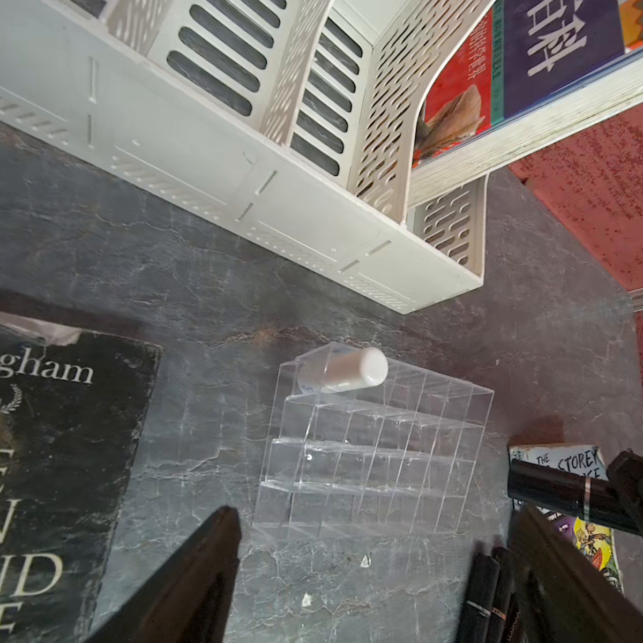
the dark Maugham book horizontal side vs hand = left
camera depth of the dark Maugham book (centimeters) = 15.1
